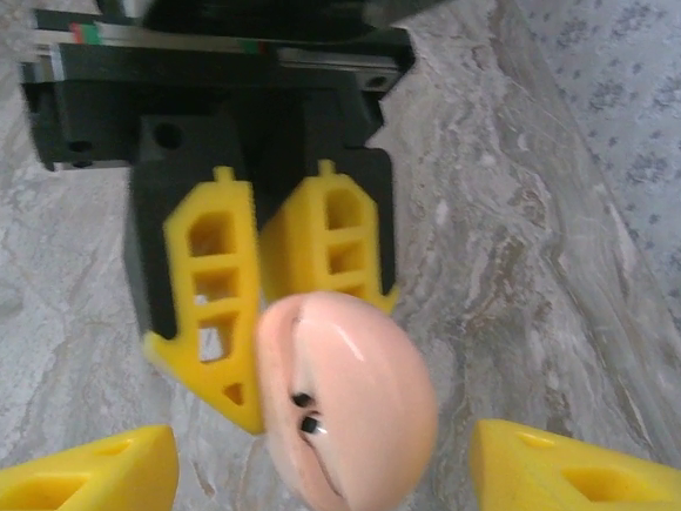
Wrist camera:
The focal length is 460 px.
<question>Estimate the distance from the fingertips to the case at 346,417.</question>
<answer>0.3 inches.</answer>
